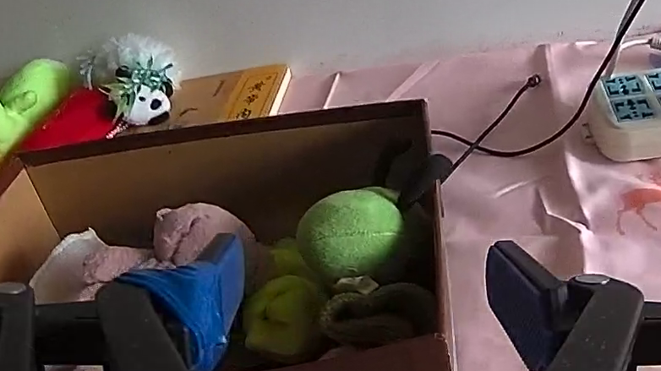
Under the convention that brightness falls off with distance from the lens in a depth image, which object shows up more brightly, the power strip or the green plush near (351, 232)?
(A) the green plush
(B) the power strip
A
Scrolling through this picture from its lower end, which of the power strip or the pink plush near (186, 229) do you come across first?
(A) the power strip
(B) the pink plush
B
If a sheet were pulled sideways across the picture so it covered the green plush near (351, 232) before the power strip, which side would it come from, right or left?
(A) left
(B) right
A
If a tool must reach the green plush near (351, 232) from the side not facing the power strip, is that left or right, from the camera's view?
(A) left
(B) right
A
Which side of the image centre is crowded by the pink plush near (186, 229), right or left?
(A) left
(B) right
A
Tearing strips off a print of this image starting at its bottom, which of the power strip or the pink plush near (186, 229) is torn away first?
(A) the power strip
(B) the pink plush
B
